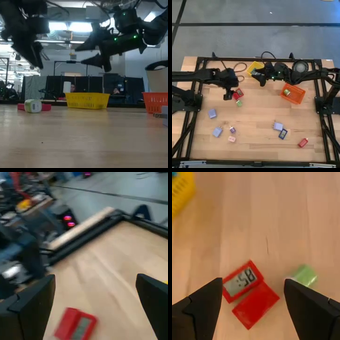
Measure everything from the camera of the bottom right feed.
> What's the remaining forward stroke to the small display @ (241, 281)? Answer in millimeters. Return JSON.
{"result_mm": 97}
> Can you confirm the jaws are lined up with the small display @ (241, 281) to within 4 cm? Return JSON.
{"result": false}
